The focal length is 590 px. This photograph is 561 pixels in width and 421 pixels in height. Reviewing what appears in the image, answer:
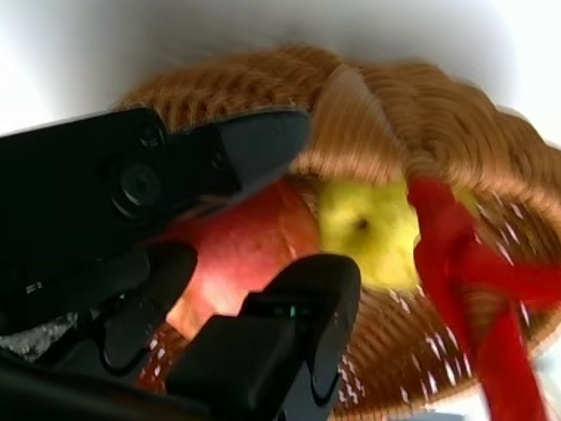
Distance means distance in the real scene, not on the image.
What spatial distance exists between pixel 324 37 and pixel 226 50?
0.132 ft

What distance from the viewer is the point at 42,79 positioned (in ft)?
0.760

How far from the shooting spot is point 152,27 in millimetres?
224

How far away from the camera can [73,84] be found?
23.6 cm

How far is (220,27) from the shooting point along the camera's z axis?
0.230 m

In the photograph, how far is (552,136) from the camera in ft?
1.070

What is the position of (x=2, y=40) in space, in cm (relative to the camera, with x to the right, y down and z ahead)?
(-10.3, -6.3, 21.5)

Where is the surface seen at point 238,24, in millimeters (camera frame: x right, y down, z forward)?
(-17, -72, 231)

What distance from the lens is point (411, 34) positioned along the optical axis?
253 millimetres

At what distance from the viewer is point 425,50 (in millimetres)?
261

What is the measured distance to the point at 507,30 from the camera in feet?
0.858

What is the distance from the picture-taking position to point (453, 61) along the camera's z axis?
269mm

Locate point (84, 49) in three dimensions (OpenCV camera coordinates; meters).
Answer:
(-0.075, -0.062, 0.225)
